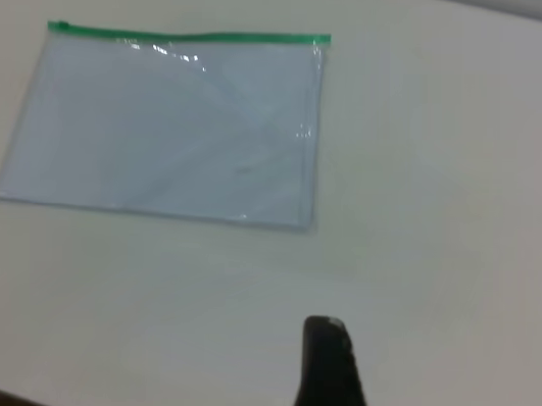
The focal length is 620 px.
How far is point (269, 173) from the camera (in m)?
0.628
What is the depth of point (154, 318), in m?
0.554
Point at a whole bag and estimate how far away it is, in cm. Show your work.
Pixel: (168, 123)
Opposite edges: (24, 104), (317, 133)
Span in pixels = √((317 − 24)² + (133 − 104)²) = 294 px
Real span ≈ 31.7 cm
Distance = focal length × real span ÷ span in pixels = 620 × 31.7 ÷ 294 = 66.9 cm
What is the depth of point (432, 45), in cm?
71.2
